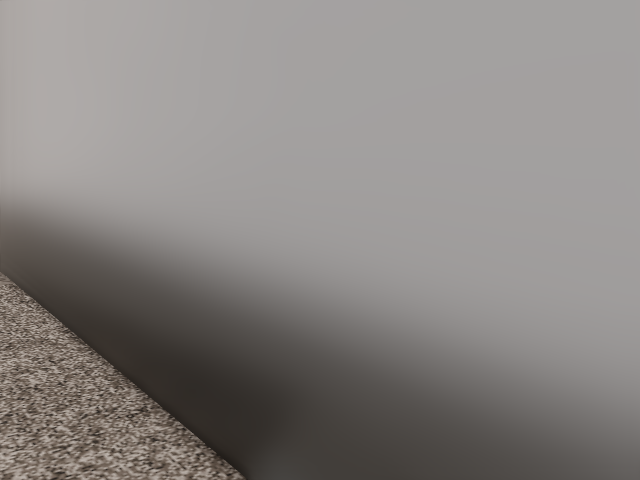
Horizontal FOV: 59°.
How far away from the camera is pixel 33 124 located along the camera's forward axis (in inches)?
63.60

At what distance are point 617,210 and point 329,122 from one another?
1.132 ft

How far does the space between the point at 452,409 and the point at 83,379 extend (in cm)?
86.5

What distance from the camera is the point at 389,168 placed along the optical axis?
0.608m

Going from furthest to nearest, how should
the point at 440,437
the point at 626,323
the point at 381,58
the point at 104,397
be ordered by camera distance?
the point at 104,397 > the point at 381,58 > the point at 440,437 > the point at 626,323

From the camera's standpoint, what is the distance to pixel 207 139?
2.927ft

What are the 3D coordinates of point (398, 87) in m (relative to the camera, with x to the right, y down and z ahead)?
(0.082, -0.159, 0.594)

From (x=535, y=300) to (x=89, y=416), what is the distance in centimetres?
83.0

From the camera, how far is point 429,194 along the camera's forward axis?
0.570 meters

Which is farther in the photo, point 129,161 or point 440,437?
point 129,161

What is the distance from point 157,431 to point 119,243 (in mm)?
406

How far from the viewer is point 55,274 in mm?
1522

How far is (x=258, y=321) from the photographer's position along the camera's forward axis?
80.8 centimetres

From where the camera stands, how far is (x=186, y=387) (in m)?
0.983

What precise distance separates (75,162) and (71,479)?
2.604ft

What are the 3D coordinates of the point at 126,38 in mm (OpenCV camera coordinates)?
(-377, -393, 1107)

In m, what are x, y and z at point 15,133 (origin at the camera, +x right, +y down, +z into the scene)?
(-0.948, -0.332, 1.769)

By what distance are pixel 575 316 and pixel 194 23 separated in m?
0.728

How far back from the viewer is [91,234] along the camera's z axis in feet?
4.271

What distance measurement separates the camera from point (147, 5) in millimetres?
1031

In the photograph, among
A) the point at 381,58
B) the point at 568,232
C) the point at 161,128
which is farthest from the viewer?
the point at 161,128

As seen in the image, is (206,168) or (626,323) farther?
(206,168)

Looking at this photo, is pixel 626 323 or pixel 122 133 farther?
pixel 122 133
